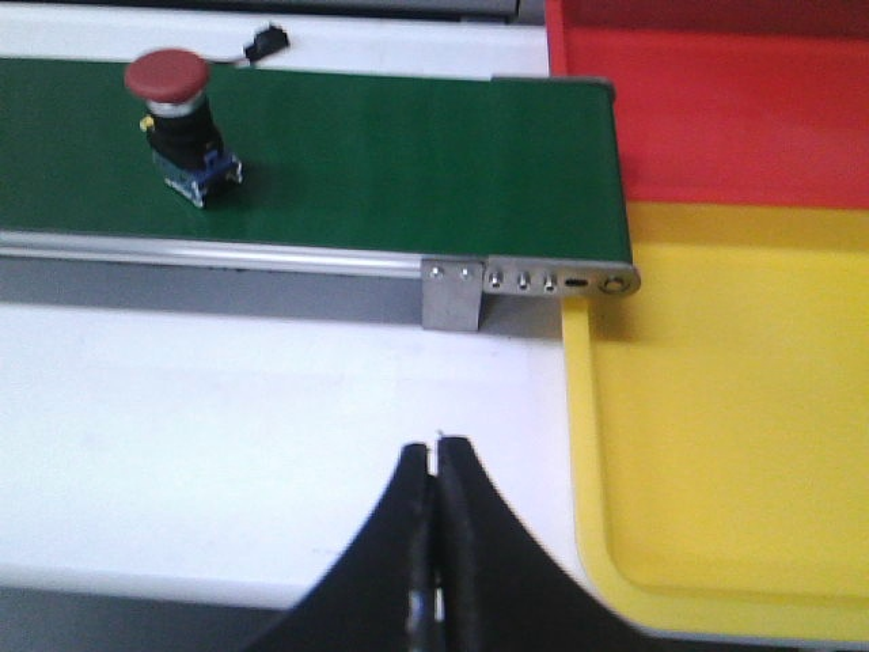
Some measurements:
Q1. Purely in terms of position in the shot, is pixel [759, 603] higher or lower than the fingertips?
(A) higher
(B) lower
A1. B

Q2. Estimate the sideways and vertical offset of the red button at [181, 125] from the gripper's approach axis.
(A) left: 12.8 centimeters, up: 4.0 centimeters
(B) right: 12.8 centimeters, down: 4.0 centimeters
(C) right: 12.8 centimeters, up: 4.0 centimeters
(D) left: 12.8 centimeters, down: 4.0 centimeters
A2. A

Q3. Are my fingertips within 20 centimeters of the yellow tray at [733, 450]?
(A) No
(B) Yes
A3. A

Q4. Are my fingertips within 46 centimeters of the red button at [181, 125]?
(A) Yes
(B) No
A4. A

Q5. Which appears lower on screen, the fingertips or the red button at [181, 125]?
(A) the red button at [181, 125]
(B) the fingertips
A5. B

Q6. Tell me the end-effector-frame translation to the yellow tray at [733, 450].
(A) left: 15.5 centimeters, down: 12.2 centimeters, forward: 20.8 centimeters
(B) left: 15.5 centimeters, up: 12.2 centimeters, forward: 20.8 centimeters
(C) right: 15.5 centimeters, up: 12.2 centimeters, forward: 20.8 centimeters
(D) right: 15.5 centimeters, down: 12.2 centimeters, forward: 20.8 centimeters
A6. D

